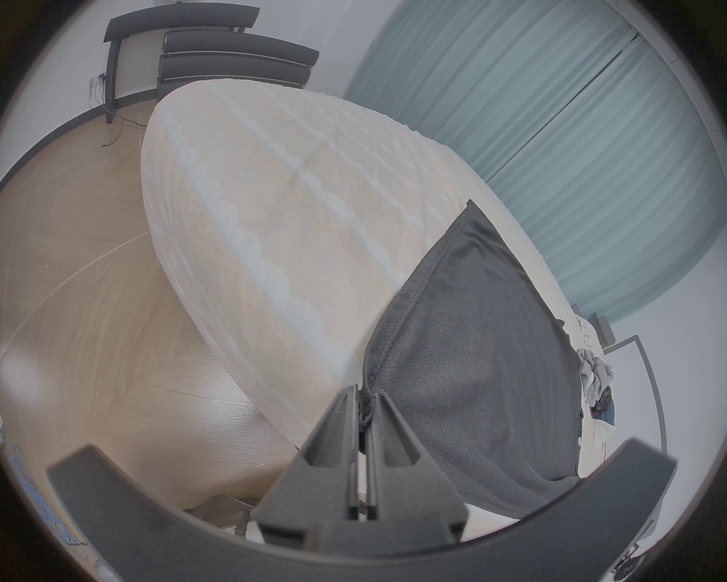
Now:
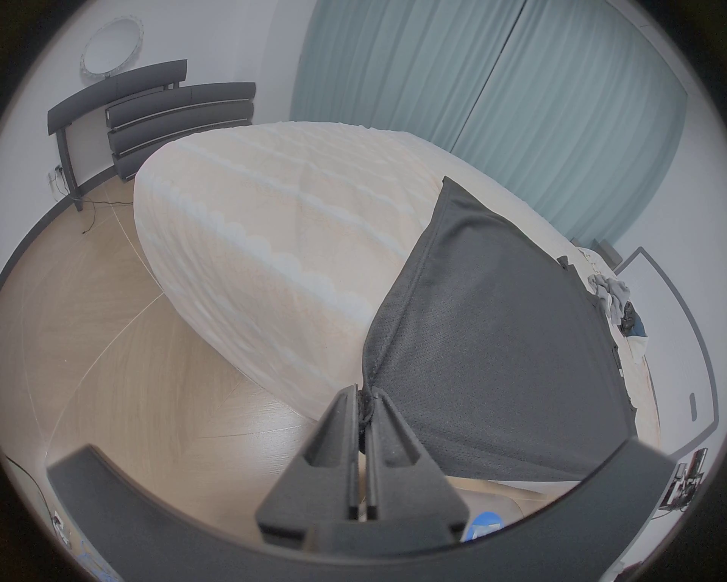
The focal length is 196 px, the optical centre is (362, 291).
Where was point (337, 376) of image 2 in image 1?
[271, 384]
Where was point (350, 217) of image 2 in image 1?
[344, 212]
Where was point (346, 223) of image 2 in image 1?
[336, 217]
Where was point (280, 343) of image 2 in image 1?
[225, 328]
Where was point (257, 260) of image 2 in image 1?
[219, 230]
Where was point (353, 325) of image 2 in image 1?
[296, 342]
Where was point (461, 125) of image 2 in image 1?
[504, 159]
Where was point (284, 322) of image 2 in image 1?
[228, 308]
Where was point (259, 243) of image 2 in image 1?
[228, 211]
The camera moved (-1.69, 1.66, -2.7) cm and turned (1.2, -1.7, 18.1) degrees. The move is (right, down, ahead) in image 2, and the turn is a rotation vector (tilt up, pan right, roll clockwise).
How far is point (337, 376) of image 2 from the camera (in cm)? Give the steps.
Same point in image 1: (271, 384)
Lens distortion: too large to triangulate
Depth by eye ~ 15.1 cm
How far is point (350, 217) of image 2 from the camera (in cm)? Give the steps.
Same point in image 1: (344, 212)
Lens distortion: small
Corrected for the turn = (344, 212) rotated by (-1.2, 1.7, -18.1) degrees = (327, 225)
Disparity in x = 327 - 350 = -23 px
Pixels from centre = 327 - 362 = -35 px
Depth = (focal length * move right - pixels from centre * move ahead) / disparity = (196 * (-1.69) - (-35) * (-2.7)) / (-23) = (-331.24 - 94.5) / (-23) = -425.74 / (-23) = 18.5 cm
